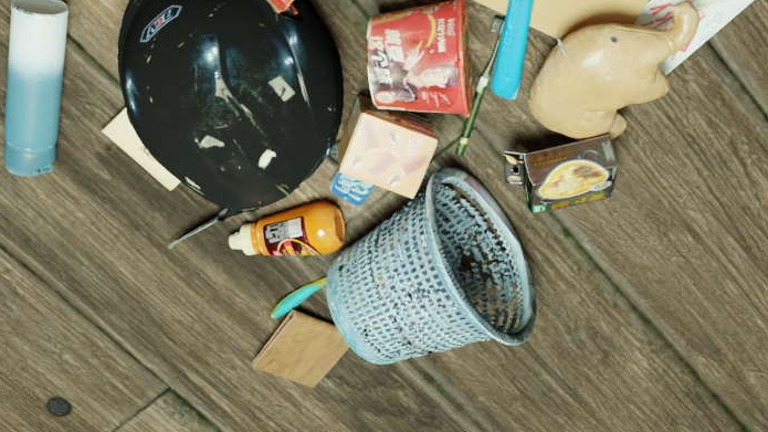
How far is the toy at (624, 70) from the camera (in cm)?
114.5
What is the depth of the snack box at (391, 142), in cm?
119.2
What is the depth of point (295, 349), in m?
1.36
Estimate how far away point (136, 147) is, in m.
1.24
